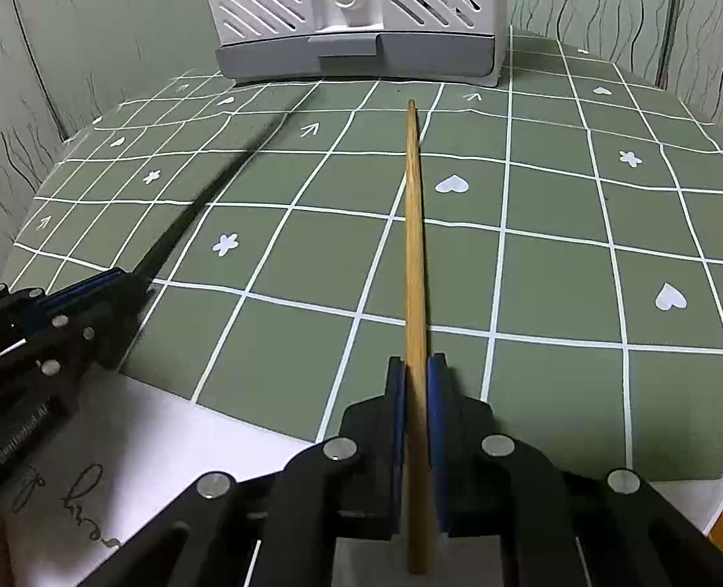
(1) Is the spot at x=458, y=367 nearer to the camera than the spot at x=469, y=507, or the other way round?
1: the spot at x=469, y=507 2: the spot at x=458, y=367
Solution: 1
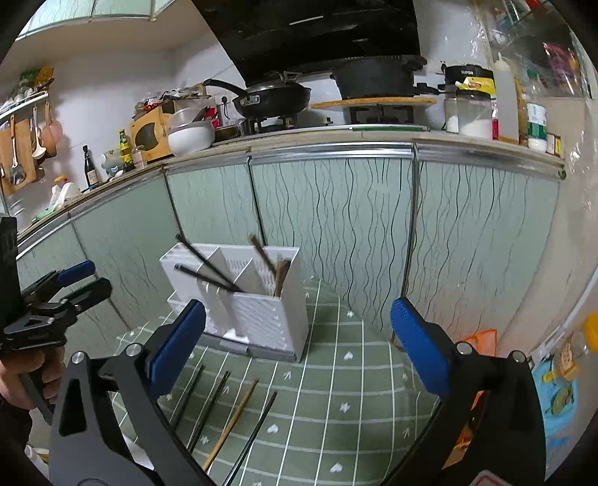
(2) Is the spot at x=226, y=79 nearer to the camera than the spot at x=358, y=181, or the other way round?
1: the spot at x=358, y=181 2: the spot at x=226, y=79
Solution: 1
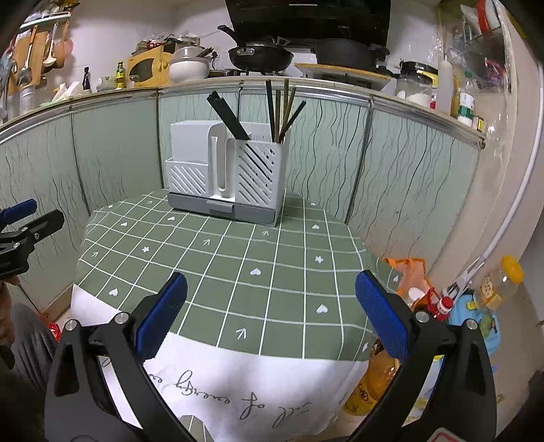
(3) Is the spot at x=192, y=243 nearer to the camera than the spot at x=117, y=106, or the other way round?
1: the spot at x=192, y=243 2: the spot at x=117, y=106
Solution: 1
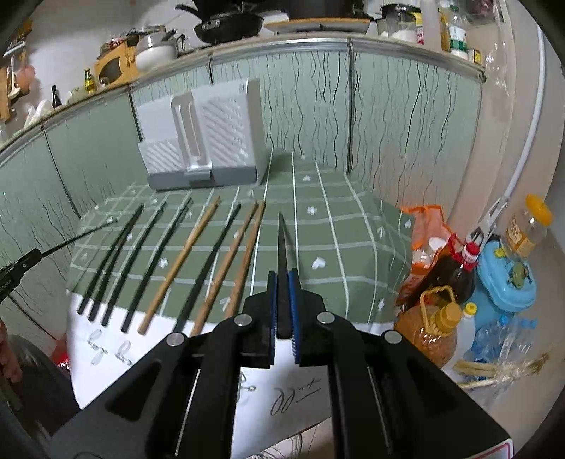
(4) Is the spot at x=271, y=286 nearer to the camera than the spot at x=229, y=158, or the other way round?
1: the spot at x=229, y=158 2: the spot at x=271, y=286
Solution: 2
